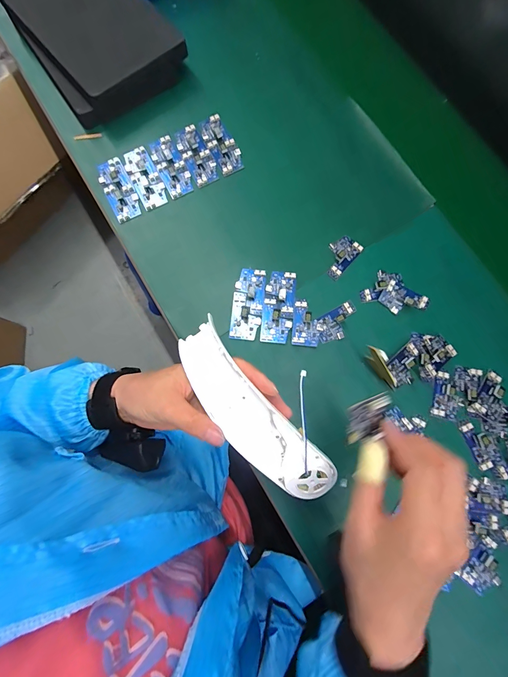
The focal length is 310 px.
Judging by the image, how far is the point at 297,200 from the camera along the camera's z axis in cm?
43.4

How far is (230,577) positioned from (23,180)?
46.17 inches

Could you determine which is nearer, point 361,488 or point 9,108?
point 361,488

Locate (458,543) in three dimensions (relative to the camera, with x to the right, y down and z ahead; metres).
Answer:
(0.124, 0.124, 0.189)

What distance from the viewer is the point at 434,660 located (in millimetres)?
332

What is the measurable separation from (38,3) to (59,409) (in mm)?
562

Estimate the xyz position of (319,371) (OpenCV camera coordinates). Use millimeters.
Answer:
(81, 41, 388)

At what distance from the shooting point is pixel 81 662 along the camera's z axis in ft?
0.549

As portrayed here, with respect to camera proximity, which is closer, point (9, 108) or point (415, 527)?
point (415, 527)

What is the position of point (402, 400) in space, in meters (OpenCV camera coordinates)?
(0.175, 0.074, 0.367)

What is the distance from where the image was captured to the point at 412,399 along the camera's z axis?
369 millimetres

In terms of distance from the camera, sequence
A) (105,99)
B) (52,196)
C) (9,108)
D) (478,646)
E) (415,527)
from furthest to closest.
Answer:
(52,196)
(9,108)
(105,99)
(478,646)
(415,527)

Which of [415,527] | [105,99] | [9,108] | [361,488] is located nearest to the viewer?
[415,527]

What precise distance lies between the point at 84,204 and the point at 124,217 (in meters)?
1.031

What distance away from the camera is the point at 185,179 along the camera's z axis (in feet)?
1.391

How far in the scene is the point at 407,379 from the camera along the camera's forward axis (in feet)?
1.226

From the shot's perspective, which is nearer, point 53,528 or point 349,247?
point 53,528

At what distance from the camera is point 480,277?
0.417 meters

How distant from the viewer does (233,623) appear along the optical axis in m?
0.241

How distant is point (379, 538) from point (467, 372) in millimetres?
266

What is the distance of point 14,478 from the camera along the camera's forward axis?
0.661 ft

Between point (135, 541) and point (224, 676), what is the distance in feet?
0.350

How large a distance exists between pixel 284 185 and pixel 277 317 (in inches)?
7.63
